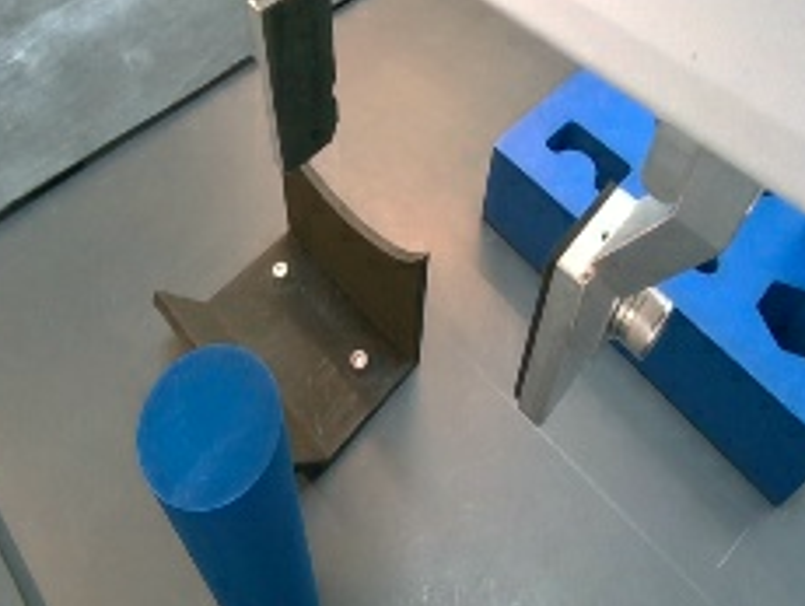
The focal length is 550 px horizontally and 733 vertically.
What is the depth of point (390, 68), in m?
0.48
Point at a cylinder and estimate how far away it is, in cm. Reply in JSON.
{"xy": [215, 450], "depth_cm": 15.0}
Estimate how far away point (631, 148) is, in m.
0.36
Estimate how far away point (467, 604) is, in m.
0.28
